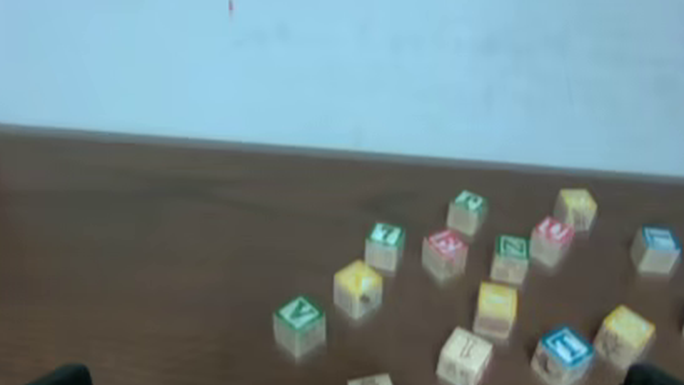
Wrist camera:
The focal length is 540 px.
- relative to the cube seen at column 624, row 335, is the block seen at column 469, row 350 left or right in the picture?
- Left.
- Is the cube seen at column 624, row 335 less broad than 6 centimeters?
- Yes.
